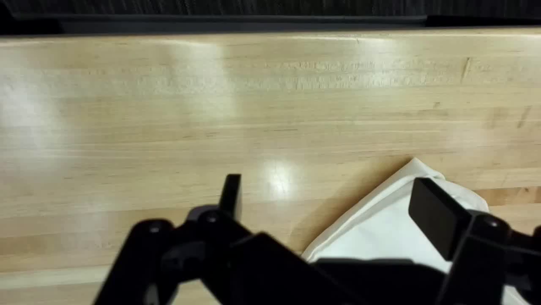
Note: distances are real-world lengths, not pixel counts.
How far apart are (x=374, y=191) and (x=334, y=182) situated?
44mm

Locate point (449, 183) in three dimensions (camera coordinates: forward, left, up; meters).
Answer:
(0.349, -0.201, -0.034)

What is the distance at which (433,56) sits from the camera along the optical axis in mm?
306

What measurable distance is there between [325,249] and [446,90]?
0.21 meters

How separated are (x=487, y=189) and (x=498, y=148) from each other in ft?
0.18

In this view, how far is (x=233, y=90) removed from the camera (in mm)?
303

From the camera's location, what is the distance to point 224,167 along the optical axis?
337 millimetres

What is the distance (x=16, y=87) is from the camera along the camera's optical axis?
28.0cm

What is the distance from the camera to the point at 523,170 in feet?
1.22

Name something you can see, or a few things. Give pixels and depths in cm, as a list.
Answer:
- cloth [380, 237]: 33.4 cm

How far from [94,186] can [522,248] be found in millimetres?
353

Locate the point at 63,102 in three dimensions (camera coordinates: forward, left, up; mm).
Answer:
(290, 194, 47)

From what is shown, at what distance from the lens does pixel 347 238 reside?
0.34 meters

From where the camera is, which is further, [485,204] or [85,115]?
[485,204]

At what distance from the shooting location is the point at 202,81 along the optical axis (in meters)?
0.30

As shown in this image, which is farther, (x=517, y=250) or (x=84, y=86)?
(x=84, y=86)

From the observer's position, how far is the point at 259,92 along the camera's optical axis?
306 millimetres

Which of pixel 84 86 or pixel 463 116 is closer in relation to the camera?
pixel 84 86
